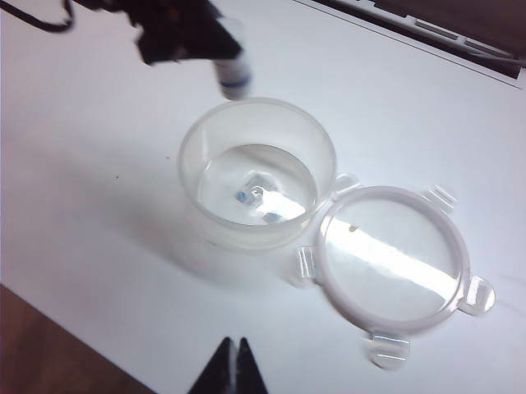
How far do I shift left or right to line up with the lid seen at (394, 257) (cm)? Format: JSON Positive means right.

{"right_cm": 13.7}

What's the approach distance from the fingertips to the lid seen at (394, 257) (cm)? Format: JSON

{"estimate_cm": 24.3}

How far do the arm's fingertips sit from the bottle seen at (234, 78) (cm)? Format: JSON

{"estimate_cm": 25.3}

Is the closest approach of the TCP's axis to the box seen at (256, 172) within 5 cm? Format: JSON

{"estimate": false}

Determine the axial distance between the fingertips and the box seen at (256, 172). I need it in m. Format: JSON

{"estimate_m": 0.330}

